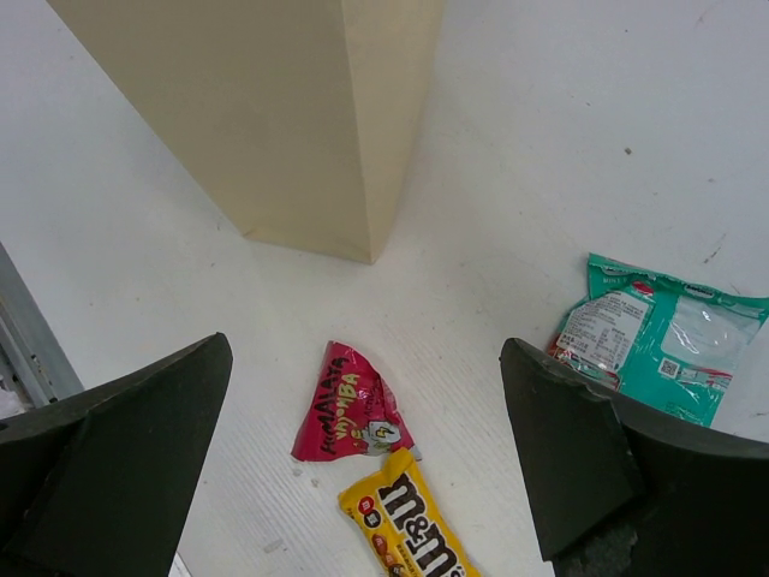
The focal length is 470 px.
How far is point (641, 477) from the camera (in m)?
0.071
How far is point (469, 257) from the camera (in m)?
0.387
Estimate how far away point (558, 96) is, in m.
0.422
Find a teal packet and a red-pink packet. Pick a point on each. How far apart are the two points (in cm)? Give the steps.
Teal packet: at (663, 339), depth ≈ 34.5 cm
Red-pink packet: at (353, 417), depth ≈ 32.9 cm
Offset across the image ≈ 23.4 cm
Depth offset = 34.5 − 32.9 = 1.6 cm
Straight-line distance = √(offset across the image² + depth offset²) = √(23.4² + 1.6²) = 23.5 cm
